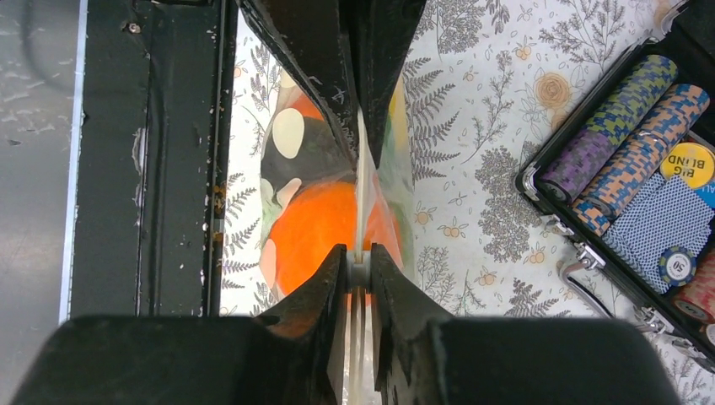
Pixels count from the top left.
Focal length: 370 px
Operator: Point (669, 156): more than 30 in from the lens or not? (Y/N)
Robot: N
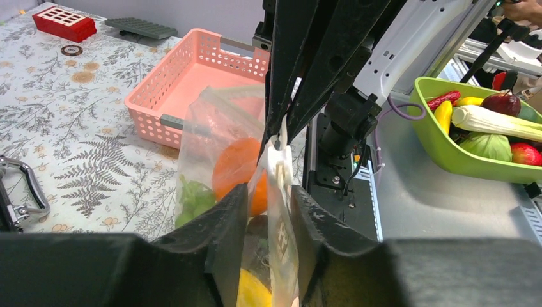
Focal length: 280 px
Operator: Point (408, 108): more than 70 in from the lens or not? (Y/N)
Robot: N
